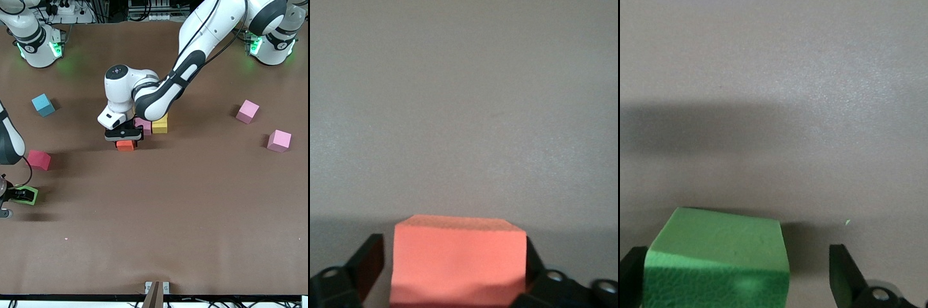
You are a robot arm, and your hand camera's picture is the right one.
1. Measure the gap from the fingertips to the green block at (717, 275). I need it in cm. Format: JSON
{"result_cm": 4.2}
